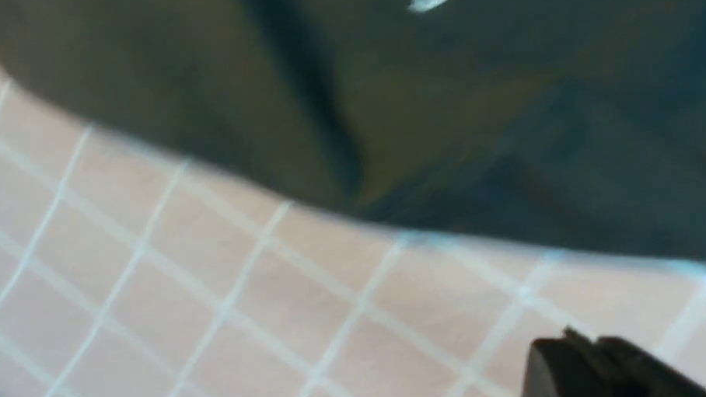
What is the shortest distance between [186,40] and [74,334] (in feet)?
0.482

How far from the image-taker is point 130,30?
0.299 meters

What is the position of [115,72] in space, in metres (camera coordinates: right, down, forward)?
(-0.103, -0.055, 0.302)

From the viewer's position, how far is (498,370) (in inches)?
10.65

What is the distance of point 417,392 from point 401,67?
0.417ft

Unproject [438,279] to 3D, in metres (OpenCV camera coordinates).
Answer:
(0.033, 0.031, 0.275)

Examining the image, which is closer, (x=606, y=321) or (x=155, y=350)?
(x=606, y=321)

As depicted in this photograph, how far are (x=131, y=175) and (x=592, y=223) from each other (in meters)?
0.192

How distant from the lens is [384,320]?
11.10 inches

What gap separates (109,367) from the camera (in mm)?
319

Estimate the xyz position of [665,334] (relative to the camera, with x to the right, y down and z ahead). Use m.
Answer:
(0.109, 0.048, 0.254)

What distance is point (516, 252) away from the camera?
26.6 centimetres

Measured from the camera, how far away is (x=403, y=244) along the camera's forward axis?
0.912ft

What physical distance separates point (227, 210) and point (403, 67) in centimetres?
9.6

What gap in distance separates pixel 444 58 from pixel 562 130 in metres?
0.051

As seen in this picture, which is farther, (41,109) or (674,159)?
(41,109)

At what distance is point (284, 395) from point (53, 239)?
0.132 metres

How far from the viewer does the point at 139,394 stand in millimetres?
316

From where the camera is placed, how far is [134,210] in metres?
0.311

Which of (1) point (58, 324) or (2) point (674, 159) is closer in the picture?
(2) point (674, 159)

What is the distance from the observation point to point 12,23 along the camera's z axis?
31.4cm
